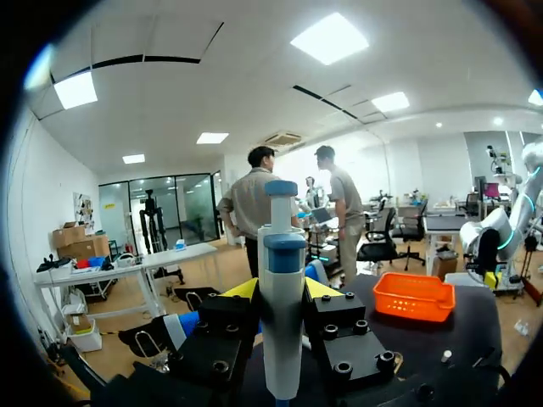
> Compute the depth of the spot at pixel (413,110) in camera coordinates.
2.37 meters
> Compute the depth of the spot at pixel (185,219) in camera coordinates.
5.18 meters
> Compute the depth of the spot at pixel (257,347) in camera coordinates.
0.41 meters
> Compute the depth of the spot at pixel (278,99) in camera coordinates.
2.33 meters
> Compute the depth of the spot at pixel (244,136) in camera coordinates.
3.66 meters
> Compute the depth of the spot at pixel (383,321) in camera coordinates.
0.42 meters
